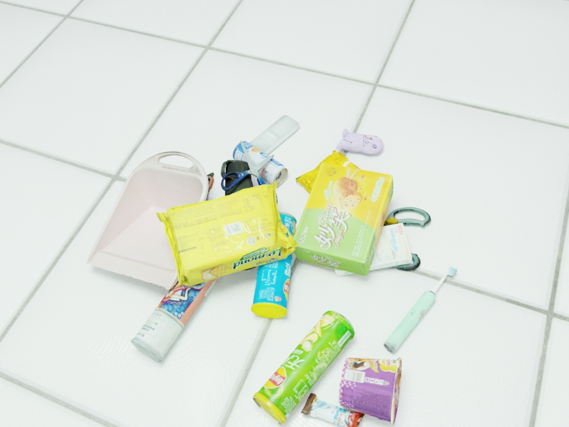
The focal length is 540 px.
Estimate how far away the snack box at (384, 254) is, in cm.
112.5
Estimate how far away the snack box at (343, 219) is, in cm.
111.9
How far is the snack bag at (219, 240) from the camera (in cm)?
105.7
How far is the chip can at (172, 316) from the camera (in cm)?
107.9
